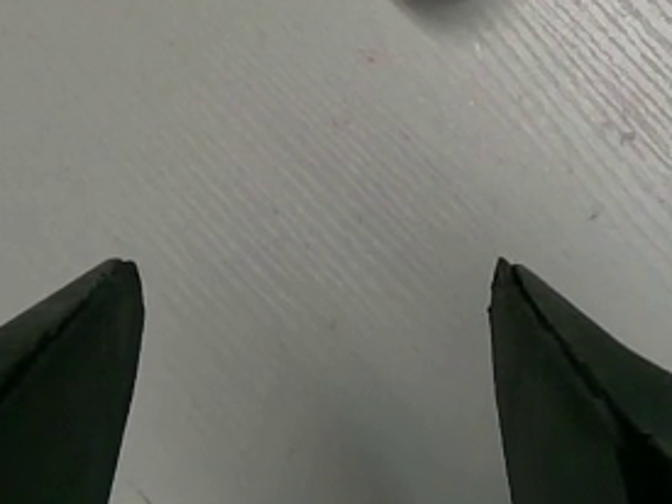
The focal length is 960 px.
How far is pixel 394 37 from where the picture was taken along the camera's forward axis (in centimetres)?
27.0

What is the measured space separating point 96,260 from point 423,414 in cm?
11.0

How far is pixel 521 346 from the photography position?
12.6cm

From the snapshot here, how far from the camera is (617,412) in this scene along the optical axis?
90 mm

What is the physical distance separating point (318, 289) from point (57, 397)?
0.172 metres

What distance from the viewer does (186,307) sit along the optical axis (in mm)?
291

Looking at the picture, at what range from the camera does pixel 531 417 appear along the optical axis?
0.119 meters

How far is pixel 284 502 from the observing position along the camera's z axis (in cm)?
28.8

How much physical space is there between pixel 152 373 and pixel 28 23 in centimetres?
11.6

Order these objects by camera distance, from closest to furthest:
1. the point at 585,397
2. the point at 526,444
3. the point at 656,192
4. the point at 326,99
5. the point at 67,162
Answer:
the point at 585,397, the point at 526,444, the point at 656,192, the point at 326,99, the point at 67,162

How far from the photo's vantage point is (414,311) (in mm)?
275

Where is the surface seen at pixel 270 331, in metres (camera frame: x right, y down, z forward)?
(-0.019, 0.023, 0.286)

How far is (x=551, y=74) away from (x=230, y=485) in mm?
152

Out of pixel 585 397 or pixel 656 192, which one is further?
pixel 656 192

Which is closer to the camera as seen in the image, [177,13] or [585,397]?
[585,397]

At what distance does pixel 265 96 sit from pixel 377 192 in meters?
0.044

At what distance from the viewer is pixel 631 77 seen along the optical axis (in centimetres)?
25.6

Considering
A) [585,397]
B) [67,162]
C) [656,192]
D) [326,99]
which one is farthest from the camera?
[67,162]

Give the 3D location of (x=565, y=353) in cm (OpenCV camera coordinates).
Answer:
(2.5, 1.1, 10.6)

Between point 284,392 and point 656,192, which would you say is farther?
point 284,392

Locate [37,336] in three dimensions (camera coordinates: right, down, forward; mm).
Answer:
(-34, 10, 111)

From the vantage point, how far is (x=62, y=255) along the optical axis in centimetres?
30.0

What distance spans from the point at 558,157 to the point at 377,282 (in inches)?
2.44
